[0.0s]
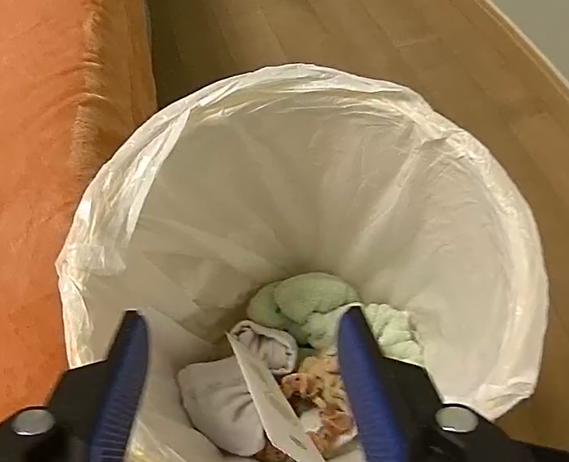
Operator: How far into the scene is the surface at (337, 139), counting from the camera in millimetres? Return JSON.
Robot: {"result_mm": 341}
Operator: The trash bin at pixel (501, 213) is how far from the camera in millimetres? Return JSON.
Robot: {"result_mm": 259}
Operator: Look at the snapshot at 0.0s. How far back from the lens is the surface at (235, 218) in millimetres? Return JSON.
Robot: {"result_mm": 386}
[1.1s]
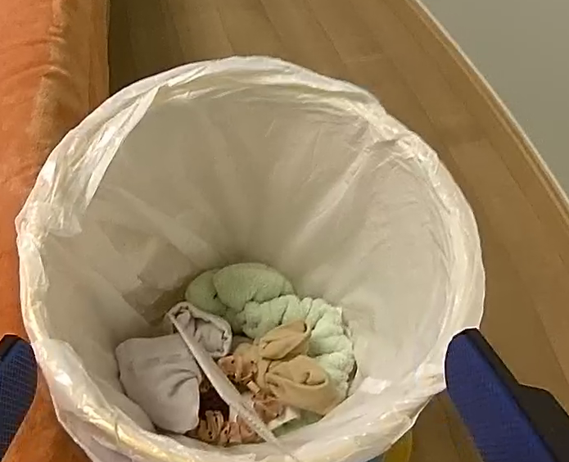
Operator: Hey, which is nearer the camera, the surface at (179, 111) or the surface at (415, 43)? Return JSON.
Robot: {"result": "surface at (179, 111)"}
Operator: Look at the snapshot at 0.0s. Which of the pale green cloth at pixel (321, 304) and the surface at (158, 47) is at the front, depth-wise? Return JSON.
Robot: {"result": "pale green cloth at pixel (321, 304)"}
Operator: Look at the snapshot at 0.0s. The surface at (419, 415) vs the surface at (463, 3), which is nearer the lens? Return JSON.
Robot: {"result": "surface at (419, 415)"}
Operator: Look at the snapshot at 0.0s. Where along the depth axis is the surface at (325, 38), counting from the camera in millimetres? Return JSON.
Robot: {"result_mm": 1157}
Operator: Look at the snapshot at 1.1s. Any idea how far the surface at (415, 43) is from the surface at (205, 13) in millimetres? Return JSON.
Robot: {"result_mm": 557}
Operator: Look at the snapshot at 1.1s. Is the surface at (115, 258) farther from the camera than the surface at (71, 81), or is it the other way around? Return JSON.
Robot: {"result": "surface at (71, 81)"}
